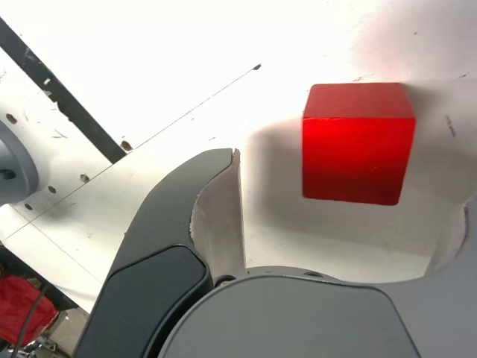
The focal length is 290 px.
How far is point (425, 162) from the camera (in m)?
0.149
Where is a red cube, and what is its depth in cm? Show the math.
Pixel: (358, 141)
Edges: (302, 144), (412, 144)
Size in the image = 412 - 302 = 110 px
Real size: about 3.7 cm
Distance = focal length * real size / size in the image = 290 * 3.7 / 110 = 9.8 cm
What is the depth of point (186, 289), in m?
0.063
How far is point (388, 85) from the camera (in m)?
0.128
